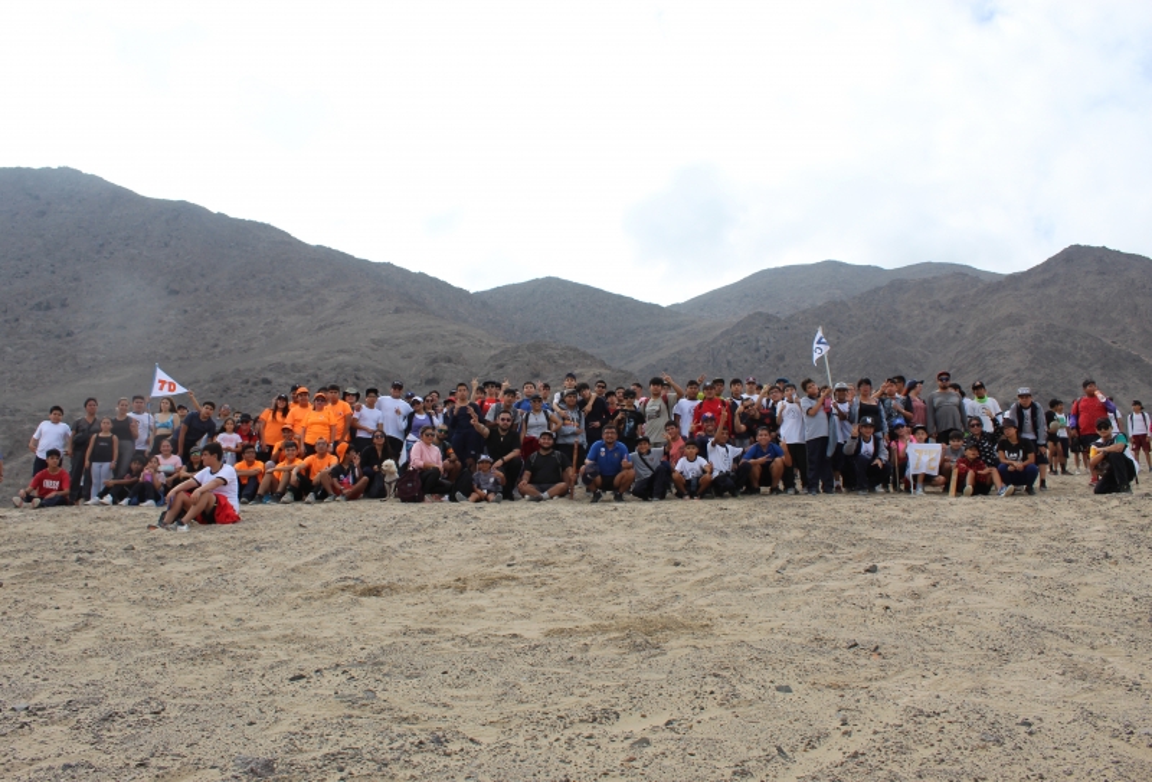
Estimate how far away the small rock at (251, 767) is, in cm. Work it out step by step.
Endpoints: (232, 764), (275, 768)
Actual size ≈ 18.1 cm
Size in the image = sqrt((275 - 232)^2 + (768 - 764)^2) = 43 px
Focal length ≈ 870 px
Depth = focal length * actual size / size in the image = 870 * 18.1 / 43 = 366.2 cm
